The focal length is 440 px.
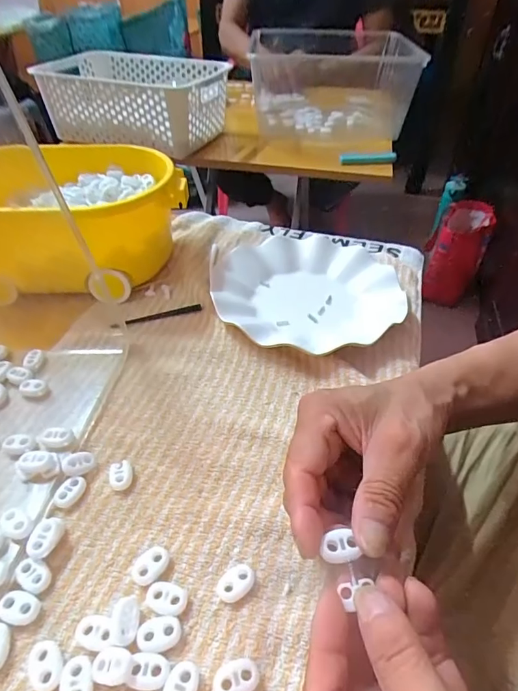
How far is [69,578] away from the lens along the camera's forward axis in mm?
254

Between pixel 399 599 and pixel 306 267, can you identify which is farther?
pixel 306 267

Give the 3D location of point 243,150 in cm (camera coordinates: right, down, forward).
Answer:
(-2.9, -35.9, 81.2)

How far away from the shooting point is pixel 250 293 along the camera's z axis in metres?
0.445

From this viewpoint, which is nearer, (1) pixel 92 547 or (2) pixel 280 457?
(1) pixel 92 547

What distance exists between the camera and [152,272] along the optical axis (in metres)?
0.458

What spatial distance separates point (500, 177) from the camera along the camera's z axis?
1.482 meters

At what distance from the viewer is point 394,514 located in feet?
0.721

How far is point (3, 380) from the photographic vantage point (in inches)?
14.03

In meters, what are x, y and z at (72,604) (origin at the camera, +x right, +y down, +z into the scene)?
(-0.103, 0.143, 0.244)

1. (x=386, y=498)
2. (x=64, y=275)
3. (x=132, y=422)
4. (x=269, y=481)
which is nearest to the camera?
(x=386, y=498)

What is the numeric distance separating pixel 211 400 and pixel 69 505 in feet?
0.405

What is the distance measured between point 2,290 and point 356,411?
0.368m

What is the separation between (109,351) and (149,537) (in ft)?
0.544

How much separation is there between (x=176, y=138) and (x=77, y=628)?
68.3cm

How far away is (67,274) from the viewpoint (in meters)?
0.411

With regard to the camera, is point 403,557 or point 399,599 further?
point 403,557

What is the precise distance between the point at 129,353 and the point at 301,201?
1394 mm

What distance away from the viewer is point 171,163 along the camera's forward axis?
17.19 inches

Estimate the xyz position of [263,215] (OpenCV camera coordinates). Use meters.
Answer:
(0.017, -0.460, 1.563)

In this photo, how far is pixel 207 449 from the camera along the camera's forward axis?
318mm

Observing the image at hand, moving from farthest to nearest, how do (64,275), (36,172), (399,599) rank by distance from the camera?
1. (36,172)
2. (64,275)
3. (399,599)

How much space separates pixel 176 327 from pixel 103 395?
0.095 m
